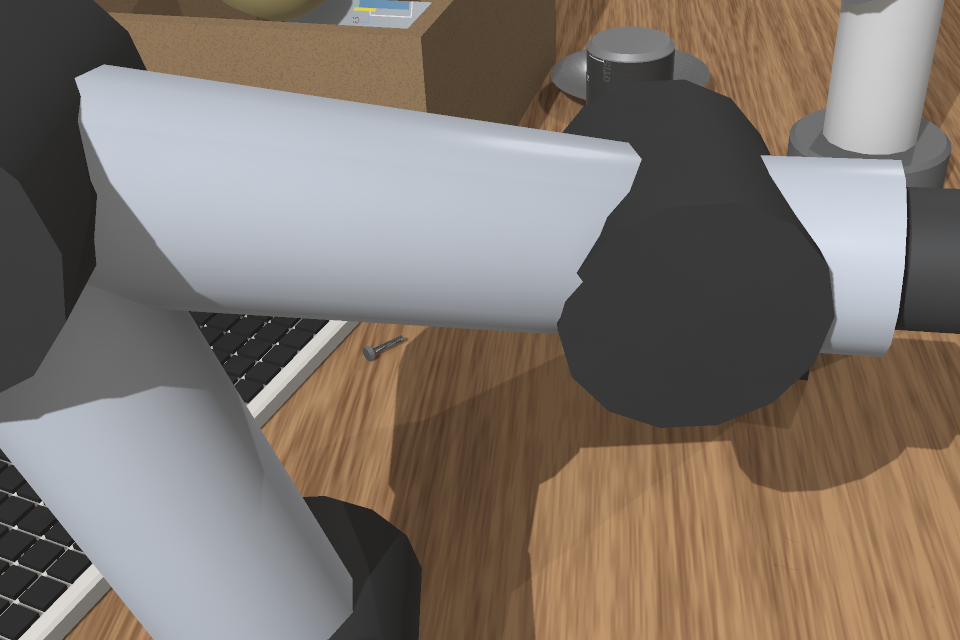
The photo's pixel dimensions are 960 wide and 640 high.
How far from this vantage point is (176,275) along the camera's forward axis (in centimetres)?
28.3

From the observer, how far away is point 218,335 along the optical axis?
70.6 cm

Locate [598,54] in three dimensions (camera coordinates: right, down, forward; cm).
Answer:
(8.7, -19.6, 80.4)

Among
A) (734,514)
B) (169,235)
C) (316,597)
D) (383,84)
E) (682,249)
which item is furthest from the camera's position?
(383,84)

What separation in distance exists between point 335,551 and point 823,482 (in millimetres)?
322

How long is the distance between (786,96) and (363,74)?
0.46m

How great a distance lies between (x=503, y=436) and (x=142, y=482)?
1.153ft

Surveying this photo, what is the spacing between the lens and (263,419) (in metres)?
0.65

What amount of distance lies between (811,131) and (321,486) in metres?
0.50

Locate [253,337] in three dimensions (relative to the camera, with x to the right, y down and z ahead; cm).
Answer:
(-14.7, 1.1, 70.8)

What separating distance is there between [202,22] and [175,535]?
52.0 cm

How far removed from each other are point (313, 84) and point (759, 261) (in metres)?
0.49

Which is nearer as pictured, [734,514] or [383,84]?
[734,514]

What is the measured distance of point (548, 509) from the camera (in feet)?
1.92

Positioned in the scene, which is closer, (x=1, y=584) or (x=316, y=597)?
(x=316, y=597)

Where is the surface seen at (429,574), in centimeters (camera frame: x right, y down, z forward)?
(-2.6, 12.9, 55.2)

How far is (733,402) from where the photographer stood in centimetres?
35.2

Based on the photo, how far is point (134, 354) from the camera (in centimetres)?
29.1

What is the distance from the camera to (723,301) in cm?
33.0

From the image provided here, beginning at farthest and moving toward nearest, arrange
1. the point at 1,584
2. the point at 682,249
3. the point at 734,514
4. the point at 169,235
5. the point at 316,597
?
the point at 734,514 → the point at 1,584 → the point at 316,597 → the point at 682,249 → the point at 169,235

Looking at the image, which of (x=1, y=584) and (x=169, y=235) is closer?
(x=169, y=235)

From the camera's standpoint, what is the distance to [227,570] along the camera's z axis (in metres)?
0.33

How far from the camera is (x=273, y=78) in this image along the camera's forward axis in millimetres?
754
